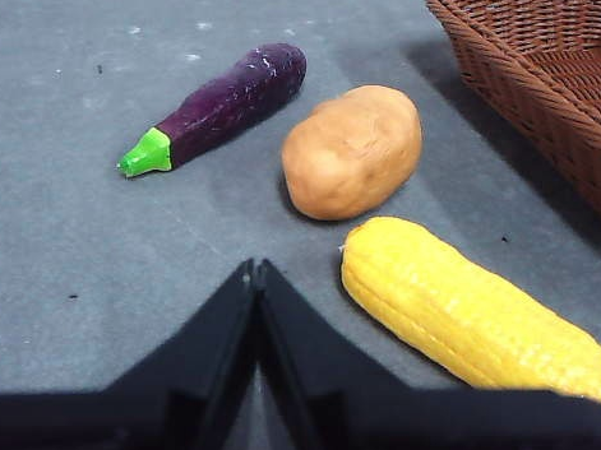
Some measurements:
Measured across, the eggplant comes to 4 centimetres.
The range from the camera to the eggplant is 37 centimetres.
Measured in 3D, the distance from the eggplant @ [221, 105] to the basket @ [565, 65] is 28 centimetres.
